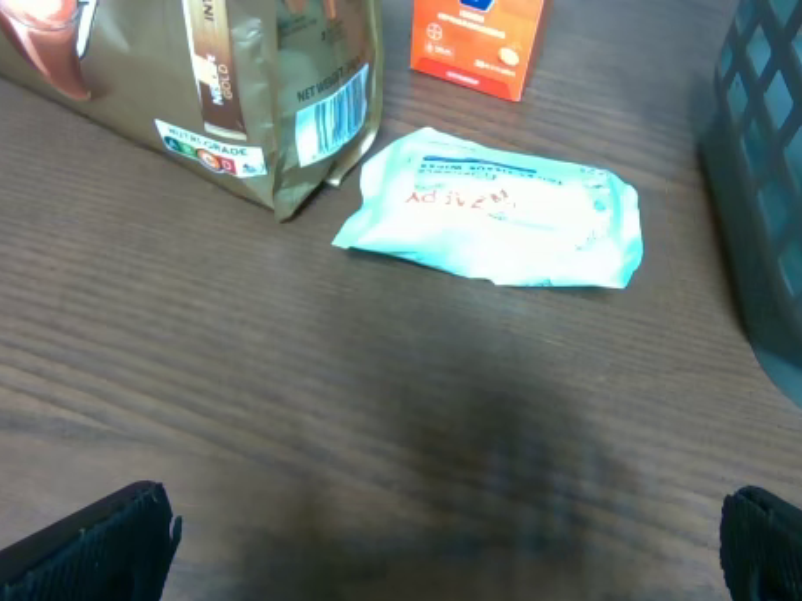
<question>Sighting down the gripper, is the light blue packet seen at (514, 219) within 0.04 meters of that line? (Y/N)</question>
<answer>Y</answer>
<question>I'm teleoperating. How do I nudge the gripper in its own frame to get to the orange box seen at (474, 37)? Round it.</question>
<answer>Go 1 centimeter right, 7 centimeters up and 27 centimeters forward.</answer>
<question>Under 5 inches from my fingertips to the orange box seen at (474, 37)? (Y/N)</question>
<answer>N</answer>
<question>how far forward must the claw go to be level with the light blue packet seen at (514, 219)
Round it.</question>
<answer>About 16 centimeters along the axis.</answer>
